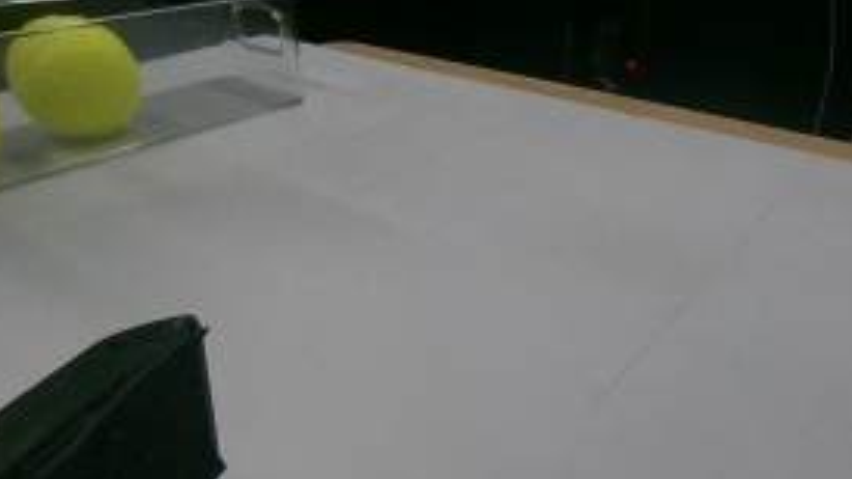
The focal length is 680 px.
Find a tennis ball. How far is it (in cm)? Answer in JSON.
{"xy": [73, 73], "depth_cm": 34.4}
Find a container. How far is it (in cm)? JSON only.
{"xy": [10, 94], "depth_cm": 32.7}
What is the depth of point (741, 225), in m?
0.324
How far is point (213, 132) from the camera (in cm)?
41.8
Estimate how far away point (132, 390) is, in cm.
7.1
